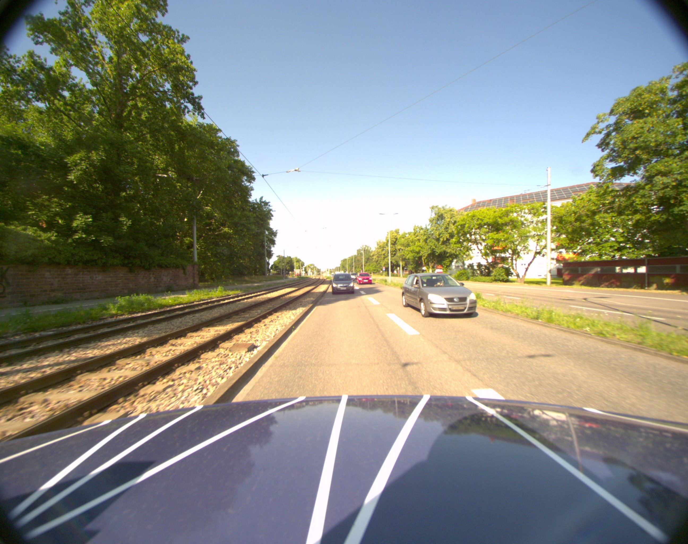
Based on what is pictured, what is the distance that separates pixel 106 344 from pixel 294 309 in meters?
6.07

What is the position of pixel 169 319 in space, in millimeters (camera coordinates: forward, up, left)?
(9433, -1727, 6862)

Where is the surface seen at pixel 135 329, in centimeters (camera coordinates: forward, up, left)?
(763, -174, 662)

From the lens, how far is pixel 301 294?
60.5ft

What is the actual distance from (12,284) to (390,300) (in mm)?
17454

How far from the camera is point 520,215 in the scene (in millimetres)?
23744

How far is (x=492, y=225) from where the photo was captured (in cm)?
2860

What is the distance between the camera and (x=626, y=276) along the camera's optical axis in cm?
1789

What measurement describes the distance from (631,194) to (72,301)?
32.1 meters

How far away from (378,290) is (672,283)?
743 inches

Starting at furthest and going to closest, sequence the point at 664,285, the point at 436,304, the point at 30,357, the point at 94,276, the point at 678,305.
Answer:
the point at 664,285, the point at 94,276, the point at 678,305, the point at 436,304, the point at 30,357

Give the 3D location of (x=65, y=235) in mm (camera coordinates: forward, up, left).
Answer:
(12150, 1954, 14083)

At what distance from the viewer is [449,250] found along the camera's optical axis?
40.2 meters

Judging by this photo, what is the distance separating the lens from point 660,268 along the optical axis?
55.2 ft

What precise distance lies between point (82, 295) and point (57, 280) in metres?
1.42

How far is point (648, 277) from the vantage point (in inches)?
655

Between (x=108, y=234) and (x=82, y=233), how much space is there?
192 cm

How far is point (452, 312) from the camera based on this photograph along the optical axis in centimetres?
895

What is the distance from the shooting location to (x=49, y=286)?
11.9 meters

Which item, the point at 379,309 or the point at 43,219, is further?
the point at 43,219

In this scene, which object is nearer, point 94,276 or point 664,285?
point 94,276

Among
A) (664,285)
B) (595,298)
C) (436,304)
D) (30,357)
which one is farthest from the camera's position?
(664,285)

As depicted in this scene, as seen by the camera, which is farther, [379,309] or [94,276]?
[94,276]
